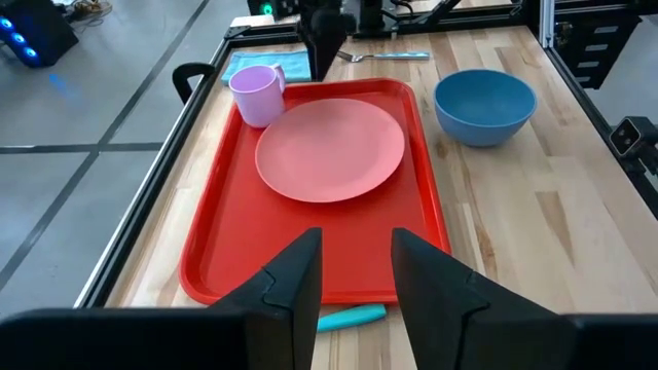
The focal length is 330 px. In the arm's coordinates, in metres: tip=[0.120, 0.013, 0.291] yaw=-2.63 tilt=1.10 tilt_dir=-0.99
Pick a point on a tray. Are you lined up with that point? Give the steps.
Tray: at (221, 237)
Going straight down, the gripper lands: below the picture
Gap right in the picture ≈ -0.212 m
Gap up in the picture ≈ 0.213 m
Picture right, in the arm's axes = (cos(yaw), sin(yaw)) = (cos(-2.63), sin(-2.63)) = (-0.872, -0.490)
Picture up, in the arm's axes = (-sin(yaw), cos(yaw)) = (0.490, -0.872)
Move = gap right × picture right + gap up × picture up = -0.212 × (-0.872, -0.490) + 0.213 × (0.490, -0.872) = (0.289, -0.082) m
Target = tip + move = (0.120, 0.013) + (0.289, -0.082) = (0.409, -0.069) m
Distance to move = √(0.289² + (-0.082)²) = 0.300 m
Lined up (within 0.02 m)? 0.300 ≥ 0.02, so no
